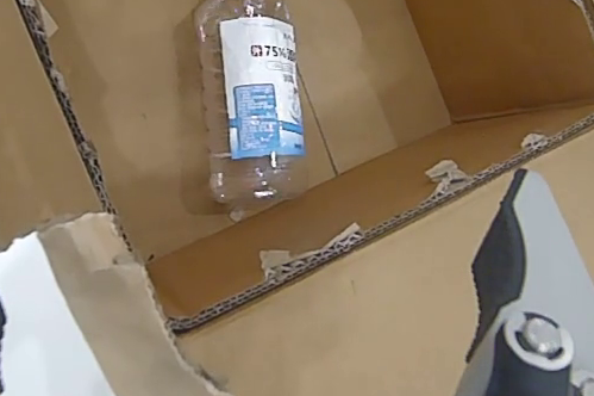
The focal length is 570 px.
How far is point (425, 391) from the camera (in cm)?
25.0
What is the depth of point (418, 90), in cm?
46.8
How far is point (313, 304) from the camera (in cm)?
25.7
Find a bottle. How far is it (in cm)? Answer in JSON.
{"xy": [247, 38], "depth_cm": 36.8}
